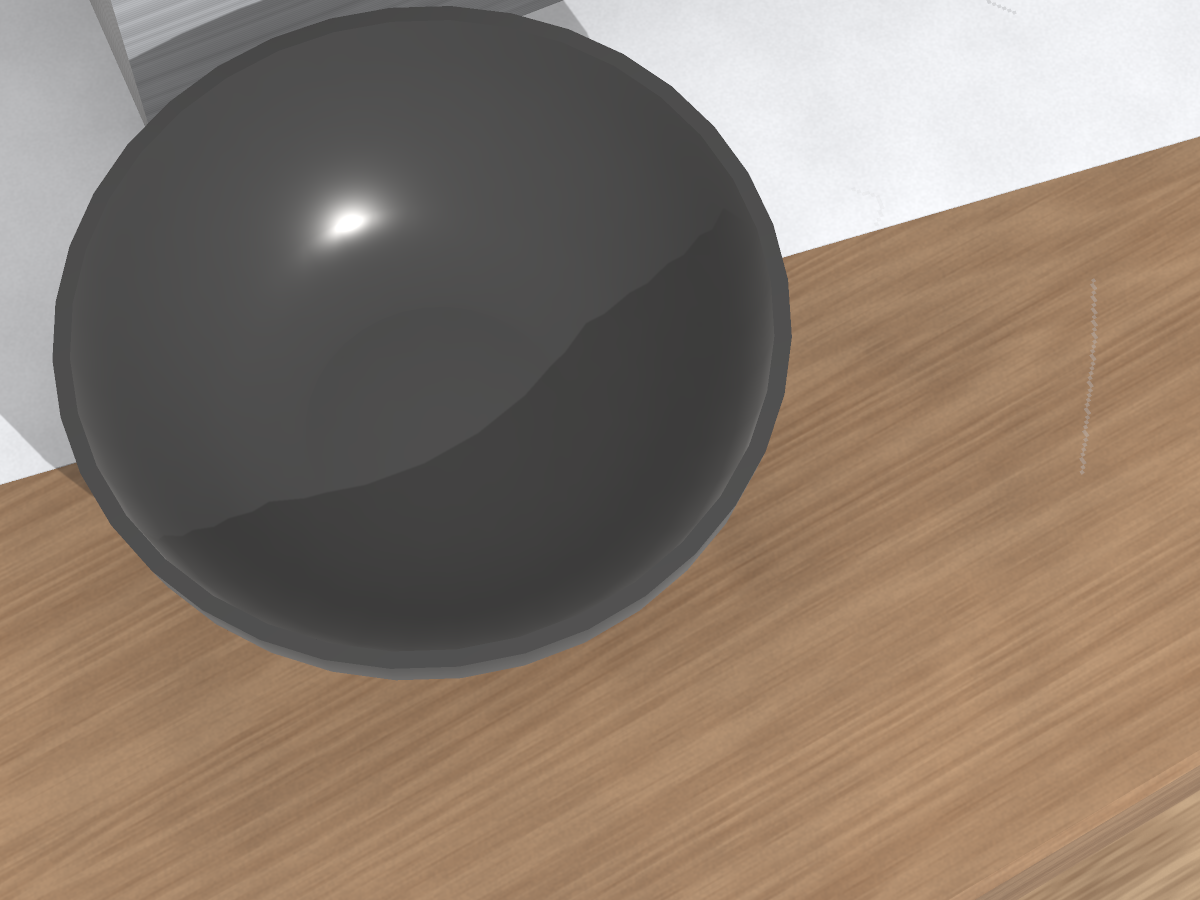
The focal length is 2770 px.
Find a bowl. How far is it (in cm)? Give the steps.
Position in the image: (422, 341)
Endpoints: (174, 590), (674, 89)
Apparent size = sqrt((674 - 174)^2 + (590 - 89)^2) = 708 px
True size ≈ 12.6 cm
Distance = focal length * true size / apparent size = 2770 * 12.6 / 708 = 49.3 cm
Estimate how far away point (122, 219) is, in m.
0.491
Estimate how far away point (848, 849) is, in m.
0.486
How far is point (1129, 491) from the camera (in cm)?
51.4
